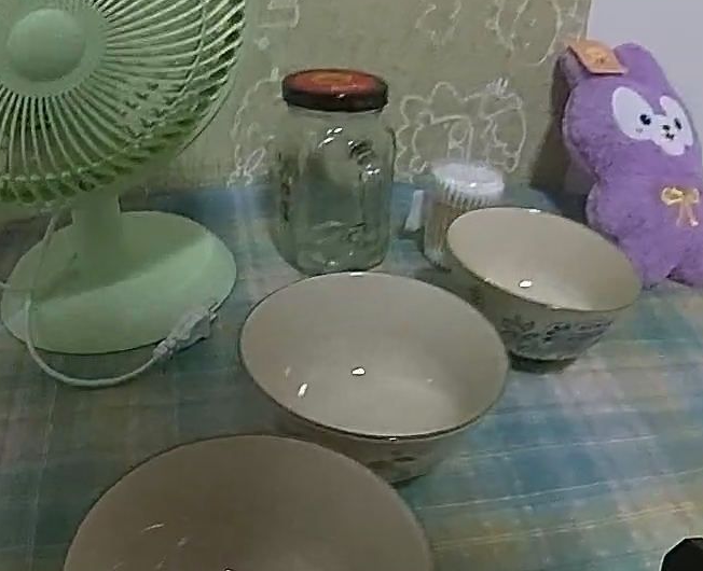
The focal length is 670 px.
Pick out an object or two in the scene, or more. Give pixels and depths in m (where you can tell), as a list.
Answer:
- green desk fan (47, 57): 0.261 m
- glass jar (336, 176)
- small white cup (464, 195): 0.479 m
- purple plush rabbit (647, 164): 0.510 m

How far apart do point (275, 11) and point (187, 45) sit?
9.39 inches

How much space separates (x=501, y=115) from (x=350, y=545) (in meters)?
0.473

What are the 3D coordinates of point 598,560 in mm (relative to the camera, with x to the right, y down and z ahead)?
(128, 128, 294)

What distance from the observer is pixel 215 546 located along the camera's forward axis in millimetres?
234

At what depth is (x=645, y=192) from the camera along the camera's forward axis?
51.0cm

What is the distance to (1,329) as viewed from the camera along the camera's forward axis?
16.59 inches

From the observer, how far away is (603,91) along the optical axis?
1.730 ft

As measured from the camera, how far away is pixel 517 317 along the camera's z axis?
369 mm

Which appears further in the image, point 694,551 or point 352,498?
point 352,498

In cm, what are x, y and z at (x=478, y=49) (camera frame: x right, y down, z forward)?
(11.6, -21.5, 56.1)

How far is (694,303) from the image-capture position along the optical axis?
51.5 cm

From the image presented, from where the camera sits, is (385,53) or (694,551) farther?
(385,53)

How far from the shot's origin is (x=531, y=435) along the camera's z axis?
0.366m

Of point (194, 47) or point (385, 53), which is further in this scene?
point (385, 53)

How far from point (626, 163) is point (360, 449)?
0.381m

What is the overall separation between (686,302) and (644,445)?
20.1 centimetres

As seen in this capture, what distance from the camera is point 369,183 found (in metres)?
0.443
